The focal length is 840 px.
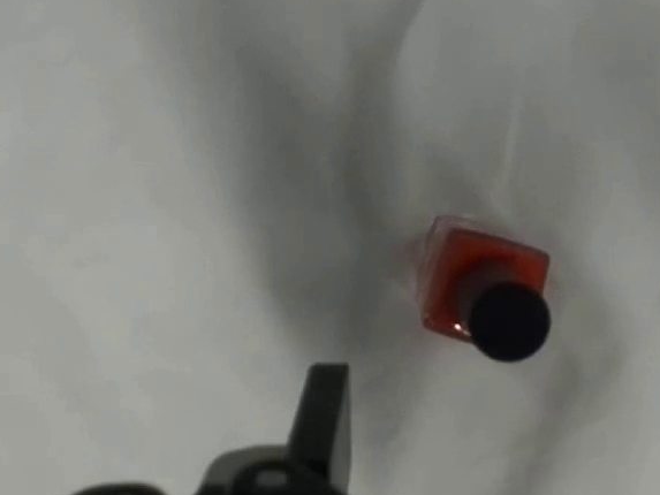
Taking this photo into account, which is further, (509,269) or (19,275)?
(19,275)

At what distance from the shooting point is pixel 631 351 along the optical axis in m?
0.248

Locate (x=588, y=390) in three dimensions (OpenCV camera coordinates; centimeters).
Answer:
(7.9, 4.4, 25.0)

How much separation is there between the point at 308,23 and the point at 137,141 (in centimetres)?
5.9

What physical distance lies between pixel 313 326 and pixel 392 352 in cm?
2.5

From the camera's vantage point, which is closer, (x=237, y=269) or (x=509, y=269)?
(x=509, y=269)

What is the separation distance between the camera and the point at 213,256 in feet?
0.827

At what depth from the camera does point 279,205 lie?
24.9 centimetres

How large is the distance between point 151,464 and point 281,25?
0.136m

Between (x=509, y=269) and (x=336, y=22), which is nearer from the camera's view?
(x=509, y=269)

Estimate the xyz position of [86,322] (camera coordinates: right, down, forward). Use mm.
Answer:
(-71, 22, 256)

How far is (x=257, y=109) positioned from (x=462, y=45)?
61 mm

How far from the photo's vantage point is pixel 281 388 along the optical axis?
256mm

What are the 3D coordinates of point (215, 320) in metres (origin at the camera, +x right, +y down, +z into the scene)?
(-0.033, 0.022, 0.254)

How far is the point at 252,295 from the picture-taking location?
0.253m

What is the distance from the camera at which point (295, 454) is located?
125 millimetres

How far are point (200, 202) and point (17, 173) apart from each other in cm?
5.2

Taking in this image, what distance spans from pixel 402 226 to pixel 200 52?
75mm

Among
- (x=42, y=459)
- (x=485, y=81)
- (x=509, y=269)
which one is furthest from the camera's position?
(x=42, y=459)

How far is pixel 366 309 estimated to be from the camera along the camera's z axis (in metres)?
0.252

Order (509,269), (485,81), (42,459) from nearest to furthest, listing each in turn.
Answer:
(509,269) → (485,81) → (42,459)

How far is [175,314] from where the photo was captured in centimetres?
25.5

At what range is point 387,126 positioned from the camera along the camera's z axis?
9.65 inches
